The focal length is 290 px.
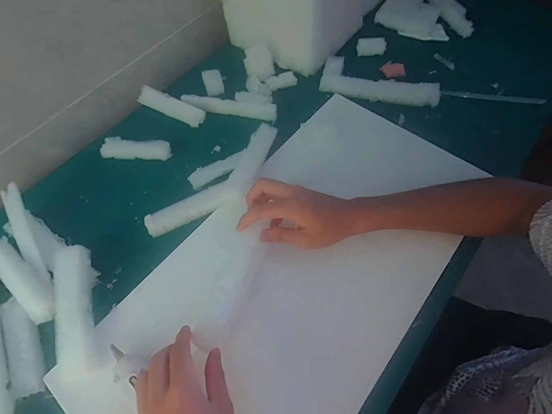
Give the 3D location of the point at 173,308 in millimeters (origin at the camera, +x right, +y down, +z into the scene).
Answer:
(-132, 131, 377)

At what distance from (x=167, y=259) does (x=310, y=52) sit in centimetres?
43.6

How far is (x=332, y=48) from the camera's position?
23.06 inches

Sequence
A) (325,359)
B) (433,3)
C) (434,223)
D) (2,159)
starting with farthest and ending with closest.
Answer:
(433,3), (2,159), (434,223), (325,359)

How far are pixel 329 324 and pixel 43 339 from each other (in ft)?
1.19

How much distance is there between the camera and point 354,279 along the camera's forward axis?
0.39 meters

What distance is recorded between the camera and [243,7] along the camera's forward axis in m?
0.54

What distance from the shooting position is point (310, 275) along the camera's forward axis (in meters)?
0.39

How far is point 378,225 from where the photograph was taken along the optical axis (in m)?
0.37

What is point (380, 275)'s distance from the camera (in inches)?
15.30

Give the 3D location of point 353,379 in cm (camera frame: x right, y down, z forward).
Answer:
(9.0, 20.0, 33.7)

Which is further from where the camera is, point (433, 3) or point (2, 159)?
point (433, 3)

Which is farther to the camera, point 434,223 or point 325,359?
point 434,223

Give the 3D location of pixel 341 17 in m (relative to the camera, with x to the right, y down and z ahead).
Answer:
(0.125, -0.362, 0.559)

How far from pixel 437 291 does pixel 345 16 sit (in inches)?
20.57

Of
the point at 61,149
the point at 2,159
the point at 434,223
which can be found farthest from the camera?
the point at 61,149

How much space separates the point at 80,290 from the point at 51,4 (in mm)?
399

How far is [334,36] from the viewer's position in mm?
565

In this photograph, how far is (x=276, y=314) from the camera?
37.1cm

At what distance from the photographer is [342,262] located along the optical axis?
39.4cm

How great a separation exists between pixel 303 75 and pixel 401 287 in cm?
42.8

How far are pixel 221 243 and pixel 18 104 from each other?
383 millimetres

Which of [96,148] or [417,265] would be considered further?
[96,148]
